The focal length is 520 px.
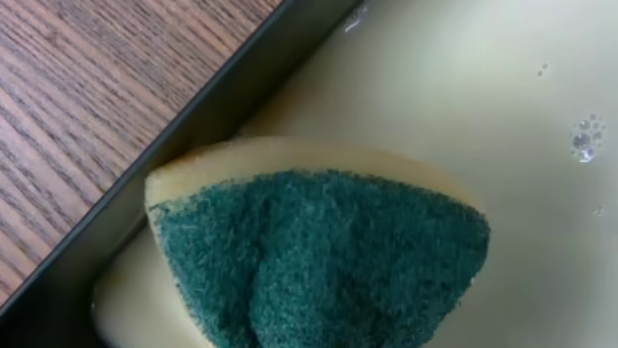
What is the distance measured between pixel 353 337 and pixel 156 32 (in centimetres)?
8.0

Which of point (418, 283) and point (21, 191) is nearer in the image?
point (418, 283)

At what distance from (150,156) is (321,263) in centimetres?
3.2

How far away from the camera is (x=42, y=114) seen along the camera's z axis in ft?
0.418

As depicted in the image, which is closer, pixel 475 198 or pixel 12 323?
pixel 12 323

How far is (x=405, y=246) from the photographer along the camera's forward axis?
0.291ft

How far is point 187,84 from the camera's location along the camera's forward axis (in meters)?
0.123

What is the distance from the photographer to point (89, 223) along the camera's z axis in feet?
0.282

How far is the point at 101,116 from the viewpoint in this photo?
0.414 feet

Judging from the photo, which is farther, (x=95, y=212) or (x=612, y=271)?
(x=612, y=271)

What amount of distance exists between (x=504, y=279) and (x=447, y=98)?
0.047m

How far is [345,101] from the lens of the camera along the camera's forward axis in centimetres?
11.7

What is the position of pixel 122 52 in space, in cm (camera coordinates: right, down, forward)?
(-4.3, -2.8, 12.2)

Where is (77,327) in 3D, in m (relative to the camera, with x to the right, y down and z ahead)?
(-0.058, 0.038, 0.127)

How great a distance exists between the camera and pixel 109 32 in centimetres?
12.1

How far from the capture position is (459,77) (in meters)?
0.114

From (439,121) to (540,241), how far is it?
0.127 ft

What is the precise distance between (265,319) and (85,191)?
0.072 m

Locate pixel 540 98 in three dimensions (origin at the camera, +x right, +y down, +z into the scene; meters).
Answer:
(0.050, -0.016, 0.114)

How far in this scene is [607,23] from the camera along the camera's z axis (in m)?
0.109

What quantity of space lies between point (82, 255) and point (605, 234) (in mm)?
117
